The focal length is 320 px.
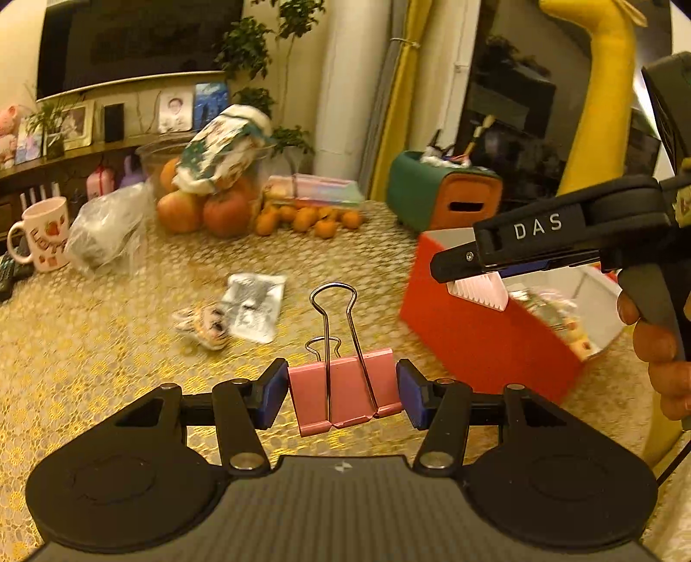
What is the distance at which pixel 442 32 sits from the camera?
119.6 centimetres

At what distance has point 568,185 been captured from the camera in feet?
1.802

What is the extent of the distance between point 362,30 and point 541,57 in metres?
1.370

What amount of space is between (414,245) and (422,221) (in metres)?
0.049

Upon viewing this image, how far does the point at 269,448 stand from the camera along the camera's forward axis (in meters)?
0.220

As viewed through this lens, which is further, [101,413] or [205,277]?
[205,277]

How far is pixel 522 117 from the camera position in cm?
172.0

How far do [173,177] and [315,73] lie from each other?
59.22 inches

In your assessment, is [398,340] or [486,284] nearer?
[486,284]

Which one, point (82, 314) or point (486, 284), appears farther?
point (82, 314)

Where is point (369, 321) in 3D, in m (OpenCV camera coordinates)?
(0.031, 0.039, 0.368)

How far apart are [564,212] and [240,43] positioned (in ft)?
5.482

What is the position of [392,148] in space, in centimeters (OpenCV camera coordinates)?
(25.8, -71.3, 154.2)

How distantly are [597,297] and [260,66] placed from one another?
5.588ft

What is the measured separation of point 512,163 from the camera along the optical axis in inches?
76.53

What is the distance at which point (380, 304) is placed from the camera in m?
0.398

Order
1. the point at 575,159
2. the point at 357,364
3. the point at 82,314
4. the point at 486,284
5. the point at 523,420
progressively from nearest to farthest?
the point at 523,420
the point at 357,364
the point at 486,284
the point at 82,314
the point at 575,159

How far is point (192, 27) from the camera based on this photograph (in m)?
1.149

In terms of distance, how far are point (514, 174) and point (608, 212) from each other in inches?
94.10

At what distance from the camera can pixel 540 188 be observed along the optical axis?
7.153 ft

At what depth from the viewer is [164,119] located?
1.433m

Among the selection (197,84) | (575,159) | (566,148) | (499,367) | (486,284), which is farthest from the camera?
(566,148)

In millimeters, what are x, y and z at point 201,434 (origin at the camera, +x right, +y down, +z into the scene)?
(-110, 115, 219)
